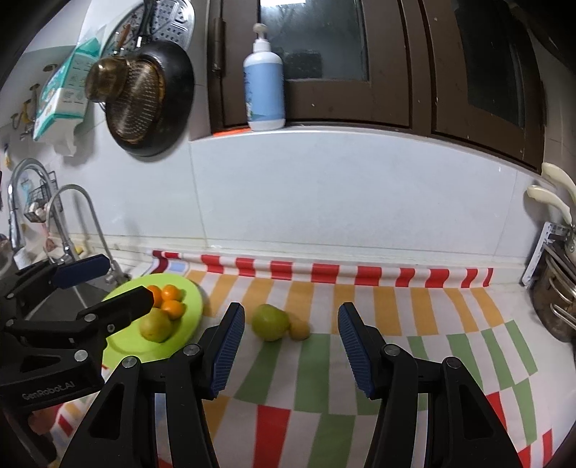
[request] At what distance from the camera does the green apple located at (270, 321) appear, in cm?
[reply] ~25.6 centimeters
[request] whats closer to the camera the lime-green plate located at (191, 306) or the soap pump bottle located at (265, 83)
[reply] the soap pump bottle
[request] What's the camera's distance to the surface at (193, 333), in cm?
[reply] ~27.9 centimeters
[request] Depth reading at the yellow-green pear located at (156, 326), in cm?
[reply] ~23.8 centimeters
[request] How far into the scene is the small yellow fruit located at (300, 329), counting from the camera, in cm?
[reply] ~26.7 centimeters
